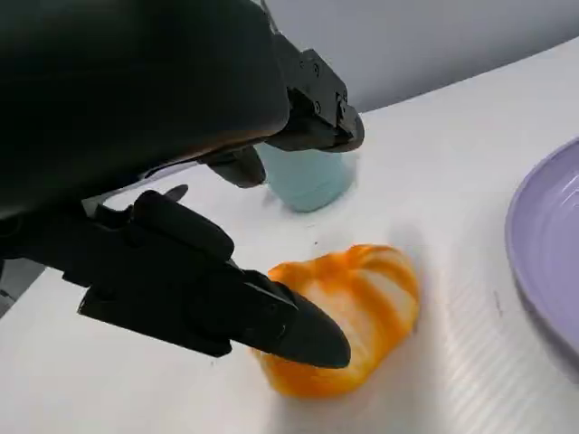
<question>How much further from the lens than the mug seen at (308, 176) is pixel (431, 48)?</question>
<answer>With the mug seen at (308, 176) set to zero depth, pixel (431, 48) sits at 9.3 centimeters.</answer>
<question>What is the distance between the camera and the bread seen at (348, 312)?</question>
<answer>The camera sees the bread seen at (348, 312) at a depth of 17.7 centimeters.</answer>
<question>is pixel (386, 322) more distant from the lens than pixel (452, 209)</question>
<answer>No.</answer>
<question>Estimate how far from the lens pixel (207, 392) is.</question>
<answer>The range from the camera to pixel (207, 392) is 23.2 centimeters.</answer>
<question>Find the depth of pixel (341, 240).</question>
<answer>The distance from the camera to pixel (341, 240) is 28.1 centimeters.</answer>
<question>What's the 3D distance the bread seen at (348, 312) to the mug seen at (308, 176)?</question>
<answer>The mug seen at (308, 176) lies at a distance from the bread seen at (348, 312) of about 14.8 centimeters.</answer>
